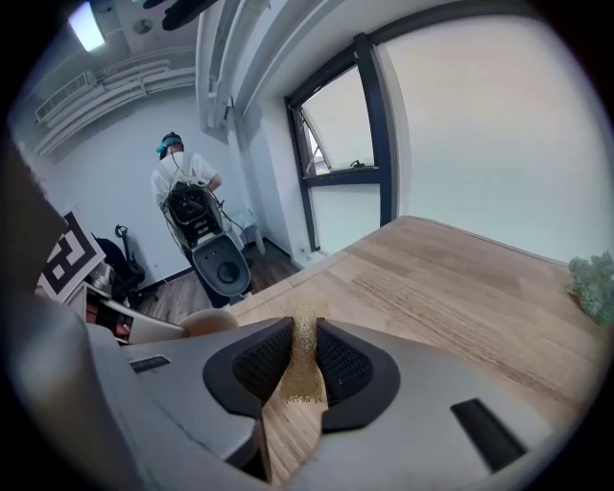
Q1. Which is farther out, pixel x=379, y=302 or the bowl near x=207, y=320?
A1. pixel x=379, y=302

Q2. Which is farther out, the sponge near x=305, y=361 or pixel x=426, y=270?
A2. pixel x=426, y=270

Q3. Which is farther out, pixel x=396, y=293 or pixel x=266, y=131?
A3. pixel x=266, y=131

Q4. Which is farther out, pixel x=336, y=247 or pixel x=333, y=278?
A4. pixel x=336, y=247

